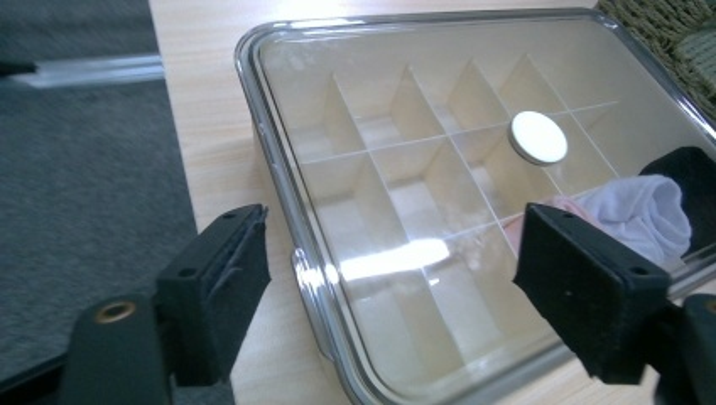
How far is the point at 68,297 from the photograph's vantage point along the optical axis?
2.469ft

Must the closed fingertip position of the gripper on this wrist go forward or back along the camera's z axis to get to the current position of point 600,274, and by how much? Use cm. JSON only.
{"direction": "back", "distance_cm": 4.4}

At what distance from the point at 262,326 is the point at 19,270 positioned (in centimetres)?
85.9

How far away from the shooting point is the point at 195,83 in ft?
0.884

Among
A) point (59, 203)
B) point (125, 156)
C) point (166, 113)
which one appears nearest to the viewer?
point (59, 203)

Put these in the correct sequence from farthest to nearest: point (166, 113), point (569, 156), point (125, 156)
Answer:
point (166, 113) → point (125, 156) → point (569, 156)

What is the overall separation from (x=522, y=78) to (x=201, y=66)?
259 mm

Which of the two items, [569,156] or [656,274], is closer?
[656,274]

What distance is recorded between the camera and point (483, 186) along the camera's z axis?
0.282 m

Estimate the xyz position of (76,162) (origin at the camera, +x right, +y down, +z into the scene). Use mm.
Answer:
(-685, -97, 882)

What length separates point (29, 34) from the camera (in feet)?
3.370

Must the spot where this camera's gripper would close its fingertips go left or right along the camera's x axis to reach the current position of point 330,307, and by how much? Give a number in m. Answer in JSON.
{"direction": "left", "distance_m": 0.020}

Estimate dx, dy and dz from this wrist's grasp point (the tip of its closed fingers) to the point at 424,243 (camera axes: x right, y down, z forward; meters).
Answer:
(0.035, 0.020, 0.133)

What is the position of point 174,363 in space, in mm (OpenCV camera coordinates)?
(-34, 30, 67)

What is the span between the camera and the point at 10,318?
719mm

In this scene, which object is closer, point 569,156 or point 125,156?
point 569,156

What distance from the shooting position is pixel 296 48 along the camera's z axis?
0.210 m

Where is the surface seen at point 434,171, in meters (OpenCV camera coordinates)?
(0.053, -0.022, 0.256)

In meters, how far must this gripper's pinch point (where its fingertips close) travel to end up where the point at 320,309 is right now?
0.047

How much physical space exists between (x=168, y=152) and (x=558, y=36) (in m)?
0.923

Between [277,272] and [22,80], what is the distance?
3.809ft

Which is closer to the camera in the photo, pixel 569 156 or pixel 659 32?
pixel 569 156

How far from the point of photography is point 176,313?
0.212 feet

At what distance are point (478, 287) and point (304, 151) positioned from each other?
150mm

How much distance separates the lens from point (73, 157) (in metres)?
0.886

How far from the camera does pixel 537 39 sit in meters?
0.291

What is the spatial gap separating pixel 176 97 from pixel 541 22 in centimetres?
27.7
